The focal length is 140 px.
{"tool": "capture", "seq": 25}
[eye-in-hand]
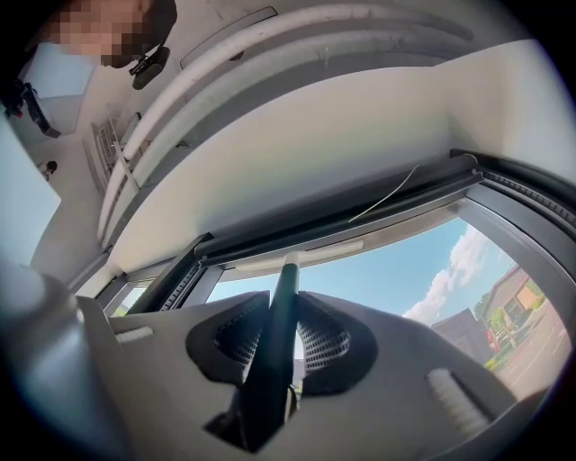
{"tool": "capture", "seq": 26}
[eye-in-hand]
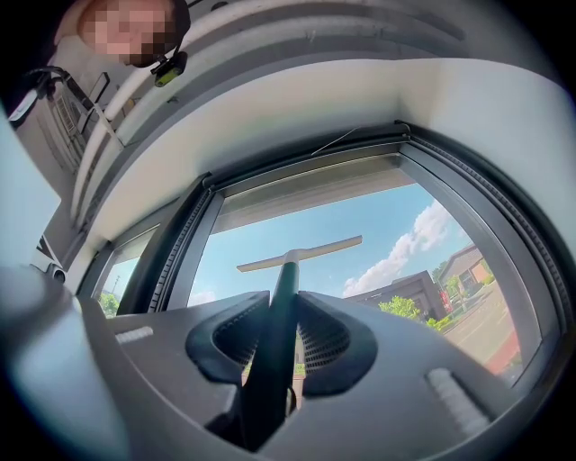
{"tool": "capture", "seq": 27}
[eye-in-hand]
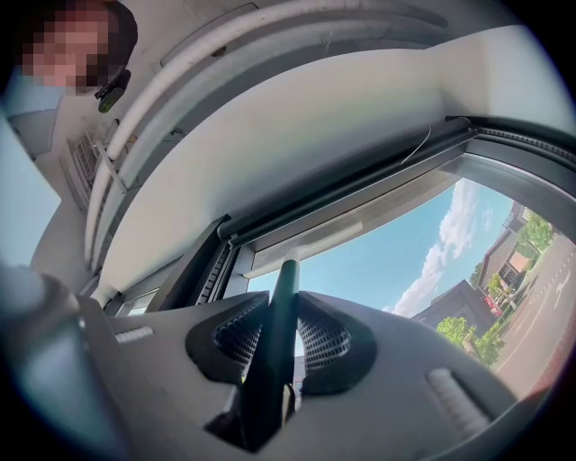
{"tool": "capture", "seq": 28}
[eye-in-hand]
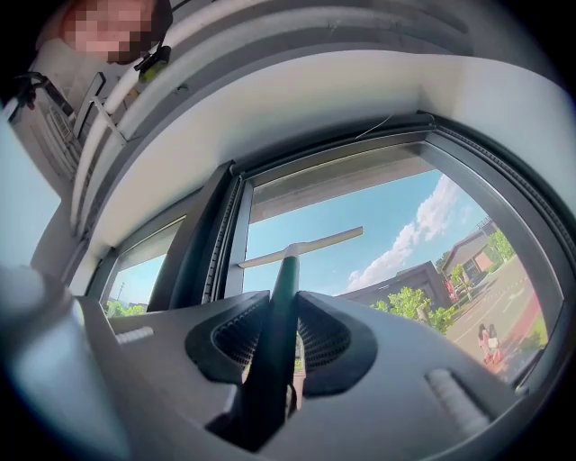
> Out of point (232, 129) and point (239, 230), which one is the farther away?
Point (232, 129), it's more distant.
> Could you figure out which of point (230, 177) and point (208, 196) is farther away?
point (230, 177)
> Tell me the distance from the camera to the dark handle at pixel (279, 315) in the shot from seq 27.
About 10 cm from the camera.
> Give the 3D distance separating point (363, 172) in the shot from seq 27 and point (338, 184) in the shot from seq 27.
That's roughly 6 cm.
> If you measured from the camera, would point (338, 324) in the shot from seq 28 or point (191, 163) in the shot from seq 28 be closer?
Point (338, 324) in the shot from seq 28.
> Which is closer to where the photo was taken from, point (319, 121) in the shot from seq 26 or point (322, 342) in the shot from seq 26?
Point (322, 342) in the shot from seq 26 is closer to the camera.
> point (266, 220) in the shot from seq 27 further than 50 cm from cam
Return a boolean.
false
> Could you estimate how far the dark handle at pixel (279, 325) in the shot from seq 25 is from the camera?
I'd say 9 cm.
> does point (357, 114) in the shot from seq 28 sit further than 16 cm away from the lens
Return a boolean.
true
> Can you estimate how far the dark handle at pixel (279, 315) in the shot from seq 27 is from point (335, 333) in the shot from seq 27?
It's about 5 cm.
